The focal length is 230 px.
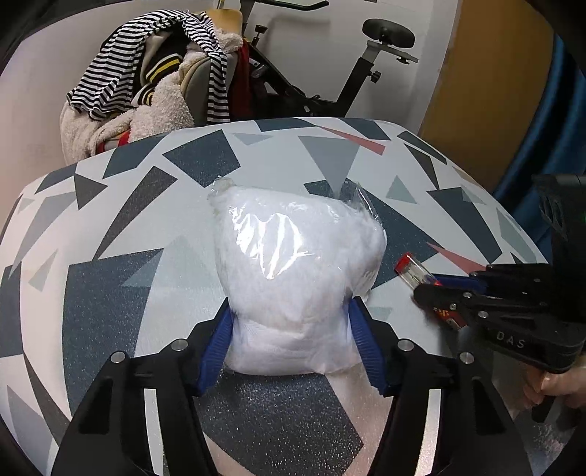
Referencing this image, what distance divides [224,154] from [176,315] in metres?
0.22

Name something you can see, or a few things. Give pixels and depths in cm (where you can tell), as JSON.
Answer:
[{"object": "wooden panel", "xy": [487, 92]}, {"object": "blue curtain", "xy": [549, 121]}, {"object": "exercise bike", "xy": [366, 66], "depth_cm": 62.2}, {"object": "patterned table", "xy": [110, 293], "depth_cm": 13.9}]

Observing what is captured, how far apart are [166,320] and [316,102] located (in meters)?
0.75

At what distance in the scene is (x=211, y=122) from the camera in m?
0.50

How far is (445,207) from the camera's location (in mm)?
263

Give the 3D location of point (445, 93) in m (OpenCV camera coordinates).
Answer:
(0.392, -0.381, 0.374)

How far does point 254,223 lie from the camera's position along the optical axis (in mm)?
120

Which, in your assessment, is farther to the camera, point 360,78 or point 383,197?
point 360,78

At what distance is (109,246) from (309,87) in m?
1.19

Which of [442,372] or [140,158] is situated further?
[140,158]

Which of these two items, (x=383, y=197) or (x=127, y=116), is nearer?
(x=383, y=197)

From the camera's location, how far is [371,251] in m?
0.12

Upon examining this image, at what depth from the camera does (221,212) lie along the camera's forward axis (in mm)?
134

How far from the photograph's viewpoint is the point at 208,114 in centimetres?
47.9

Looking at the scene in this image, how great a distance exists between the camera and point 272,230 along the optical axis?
11.7 centimetres

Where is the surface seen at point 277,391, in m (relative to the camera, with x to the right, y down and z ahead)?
(-0.008, 0.092, 0.118)

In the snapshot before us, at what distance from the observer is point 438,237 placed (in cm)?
22.1

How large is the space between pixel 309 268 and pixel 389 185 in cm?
22.6
